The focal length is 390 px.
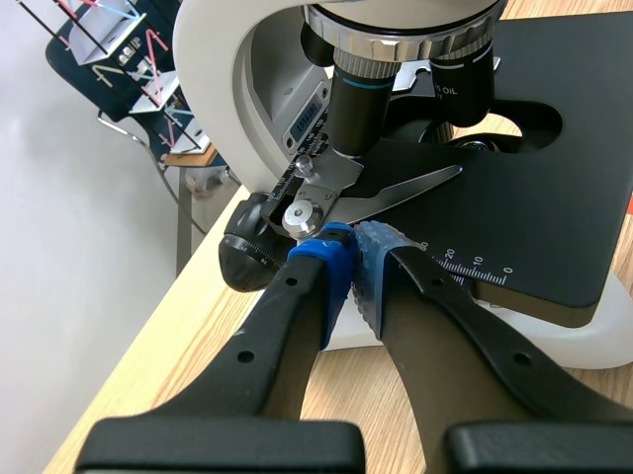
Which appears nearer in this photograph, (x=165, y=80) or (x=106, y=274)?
(x=165, y=80)

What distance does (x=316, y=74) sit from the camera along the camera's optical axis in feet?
0.72

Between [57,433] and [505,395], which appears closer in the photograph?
[505,395]

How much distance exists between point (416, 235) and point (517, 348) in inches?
3.07

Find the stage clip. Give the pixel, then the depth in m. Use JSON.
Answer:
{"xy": [396, 193], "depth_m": 0.158}

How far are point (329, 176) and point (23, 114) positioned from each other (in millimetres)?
1225

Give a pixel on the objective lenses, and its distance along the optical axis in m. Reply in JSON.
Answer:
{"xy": [365, 99], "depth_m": 0.134}

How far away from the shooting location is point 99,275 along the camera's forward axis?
1208 mm

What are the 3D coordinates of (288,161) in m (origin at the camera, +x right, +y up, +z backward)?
(-0.017, 0.046, -0.215)

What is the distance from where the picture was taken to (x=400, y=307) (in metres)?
0.10

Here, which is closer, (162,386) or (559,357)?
(559,357)

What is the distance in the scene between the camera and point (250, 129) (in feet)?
0.64

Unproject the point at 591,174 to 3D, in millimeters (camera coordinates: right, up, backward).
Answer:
(94, 24, -132)

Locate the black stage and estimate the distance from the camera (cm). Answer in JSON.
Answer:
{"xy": [533, 206], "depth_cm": 13.4}

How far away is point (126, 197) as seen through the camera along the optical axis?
4.352 feet

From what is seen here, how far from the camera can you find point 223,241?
0.25 m

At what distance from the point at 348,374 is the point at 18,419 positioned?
3.536 feet

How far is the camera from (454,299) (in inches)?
3.38

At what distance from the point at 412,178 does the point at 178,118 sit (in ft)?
3.68

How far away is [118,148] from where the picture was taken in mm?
1308
